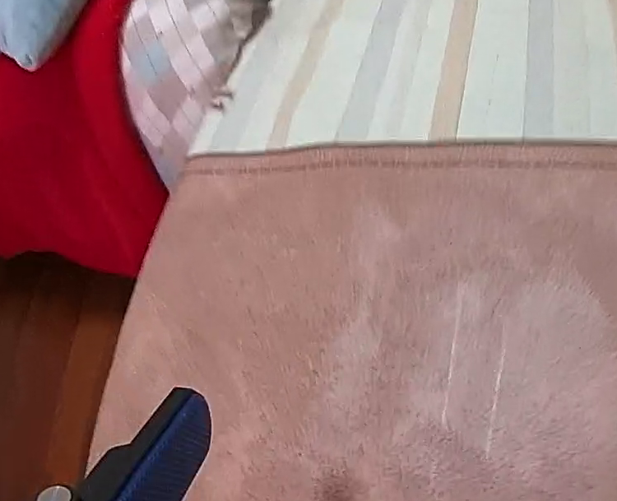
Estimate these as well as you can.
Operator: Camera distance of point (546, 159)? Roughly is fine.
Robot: Around 18 cm
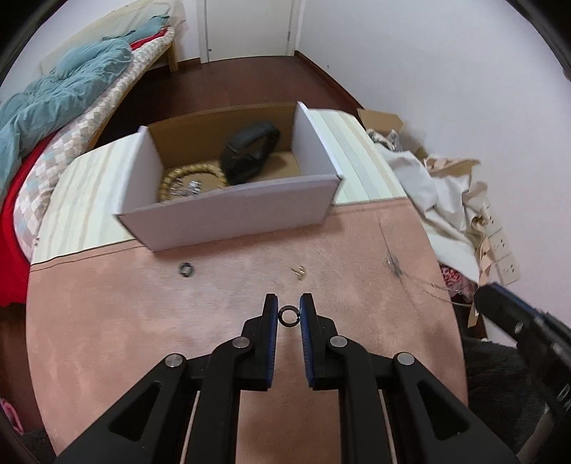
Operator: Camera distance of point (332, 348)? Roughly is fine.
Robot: Around 8 cm
